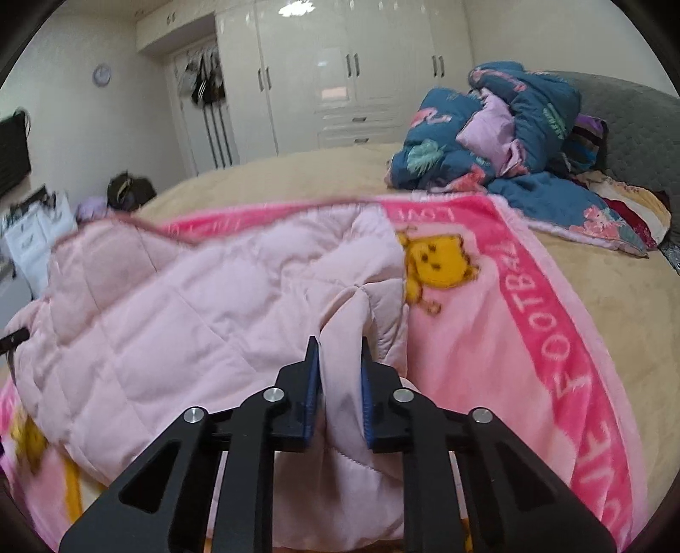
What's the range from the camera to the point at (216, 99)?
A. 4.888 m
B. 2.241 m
B
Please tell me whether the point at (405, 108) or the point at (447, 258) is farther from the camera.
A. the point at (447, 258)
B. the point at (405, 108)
B
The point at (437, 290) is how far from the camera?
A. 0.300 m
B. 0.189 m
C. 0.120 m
A
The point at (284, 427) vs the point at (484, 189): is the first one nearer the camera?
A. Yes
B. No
A
